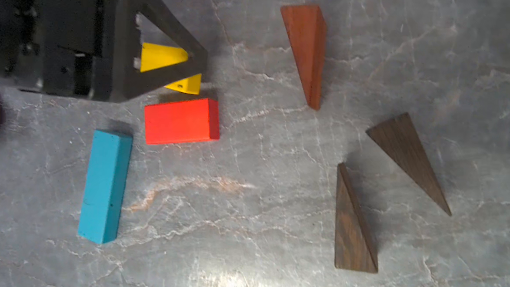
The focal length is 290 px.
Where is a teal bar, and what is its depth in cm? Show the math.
Location: (110, 145)
Edge pixels: (95, 242), (114, 132)
Size in the image = sqrt((114 - 95)^2 + (242 - 132)^2) = 112 px
Real size: about 9.1 cm
Depth = focal length * real size / size in the image = 290 * 9.1 / 112 = 23.6 cm
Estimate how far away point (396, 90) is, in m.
0.20
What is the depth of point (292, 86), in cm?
22.0
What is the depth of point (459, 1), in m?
0.19
